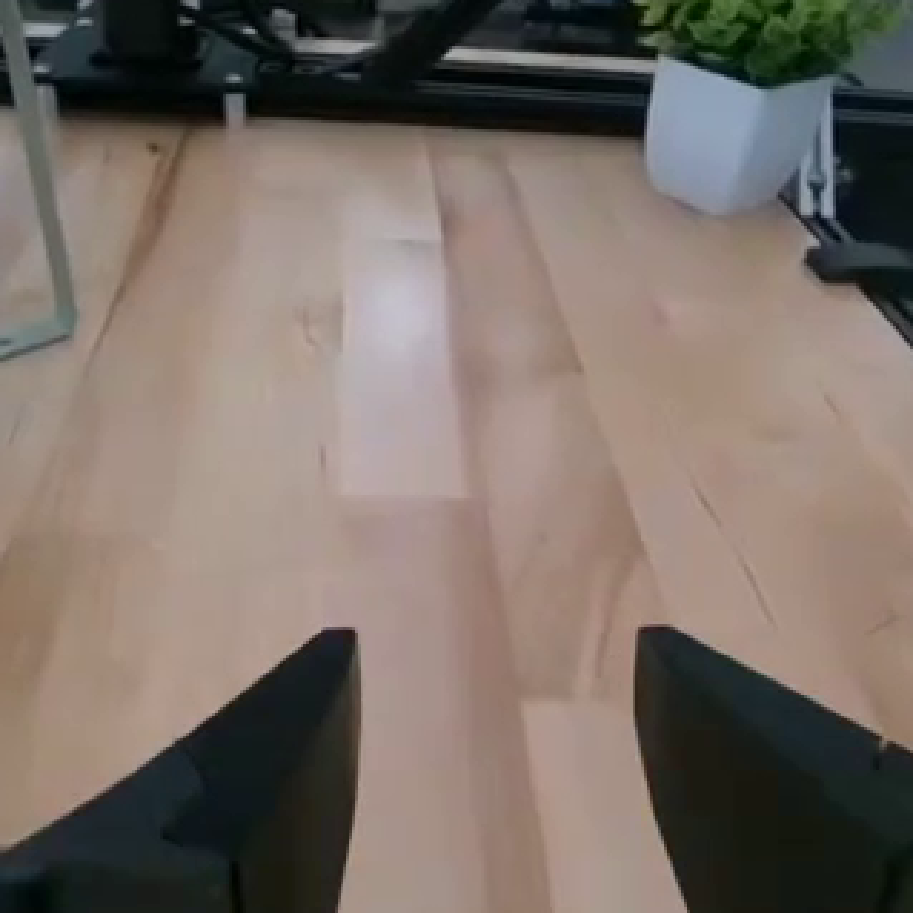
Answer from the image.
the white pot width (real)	81 millimetres
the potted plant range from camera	422 millimetres
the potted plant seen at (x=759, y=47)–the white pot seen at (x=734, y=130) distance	38 millimetres
